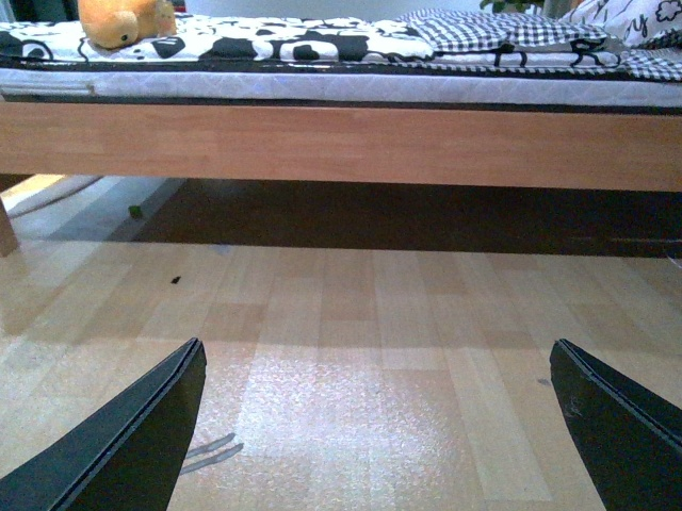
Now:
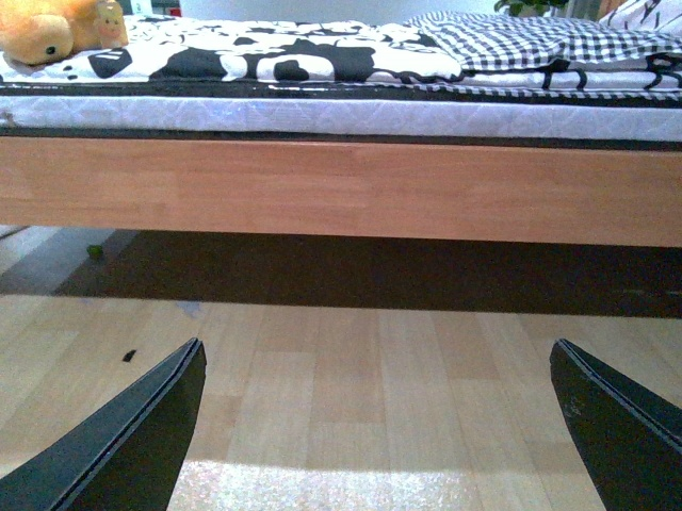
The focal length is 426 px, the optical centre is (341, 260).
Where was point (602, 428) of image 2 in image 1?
on the gripper
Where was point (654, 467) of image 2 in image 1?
on the gripper
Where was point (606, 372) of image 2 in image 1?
on the gripper
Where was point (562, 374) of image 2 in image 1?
on the gripper
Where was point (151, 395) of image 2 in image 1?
on the gripper
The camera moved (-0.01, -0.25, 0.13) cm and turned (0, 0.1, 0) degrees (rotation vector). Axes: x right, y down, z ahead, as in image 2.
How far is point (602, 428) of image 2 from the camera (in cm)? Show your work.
Match in image 1: it moves with the camera, so can't triangulate
Depth by eye ≈ 8.3 cm
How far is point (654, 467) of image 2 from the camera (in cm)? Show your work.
Match in image 1: it moves with the camera, so can't triangulate
Depth by eye ≈ 7.2 cm
